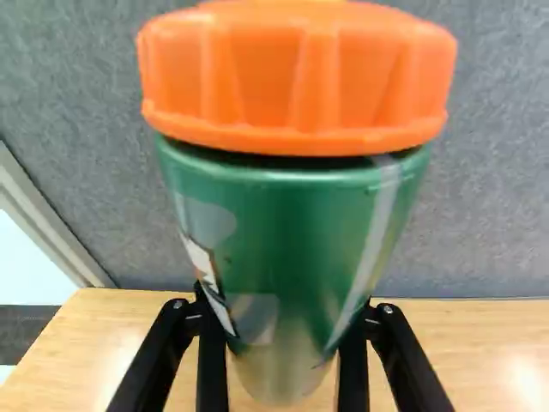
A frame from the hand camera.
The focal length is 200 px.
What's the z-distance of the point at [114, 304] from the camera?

29.1 centimeters.

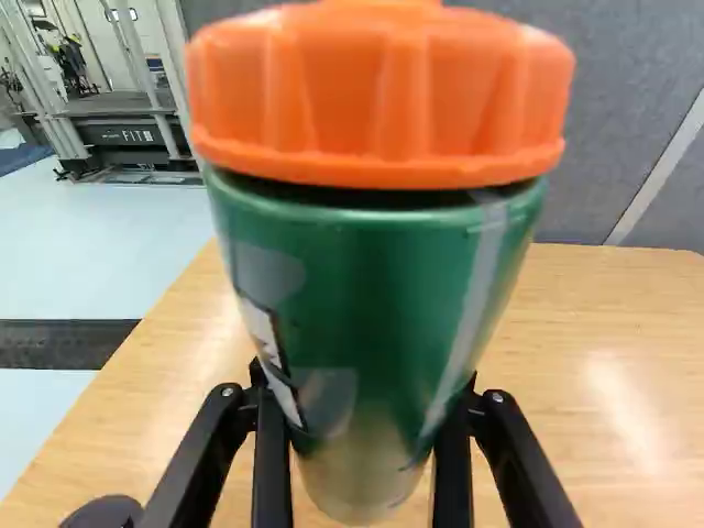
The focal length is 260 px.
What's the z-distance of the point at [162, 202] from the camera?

216.6 centimeters.

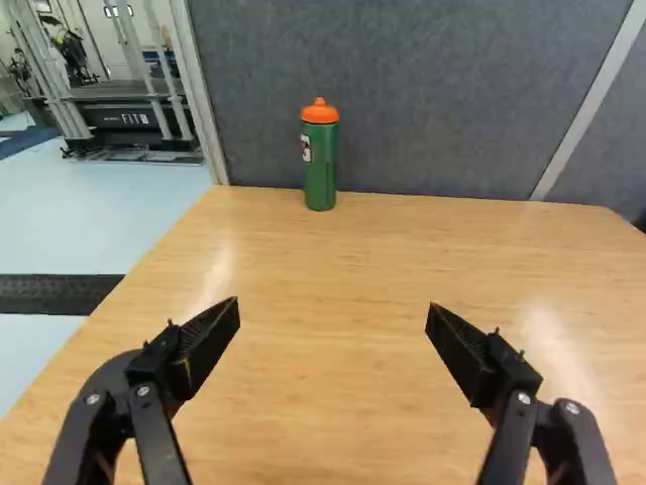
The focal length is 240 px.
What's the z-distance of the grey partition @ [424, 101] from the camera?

52.3 centimeters.

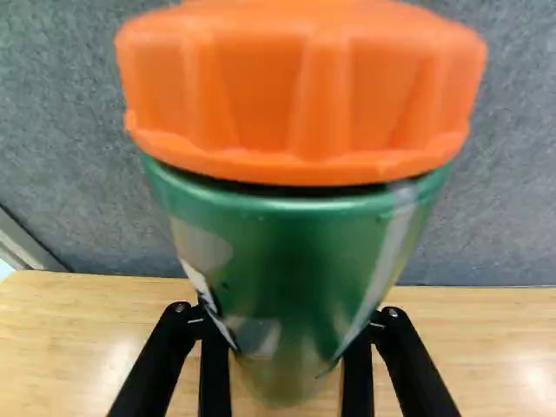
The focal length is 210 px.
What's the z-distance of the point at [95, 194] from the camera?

17.6 centimeters.

